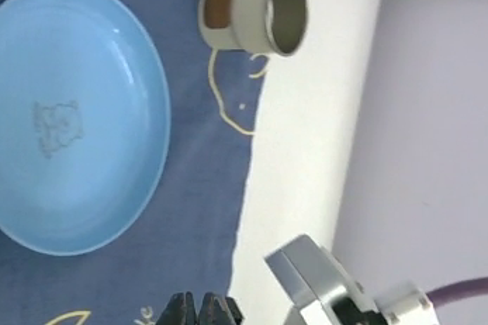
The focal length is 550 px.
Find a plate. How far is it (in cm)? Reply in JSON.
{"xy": [62, 109], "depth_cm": 41.8}
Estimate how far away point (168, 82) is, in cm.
50.6
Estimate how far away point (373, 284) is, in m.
0.90
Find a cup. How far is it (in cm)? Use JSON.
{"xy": [256, 11], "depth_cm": 49.0}
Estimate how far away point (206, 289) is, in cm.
62.5
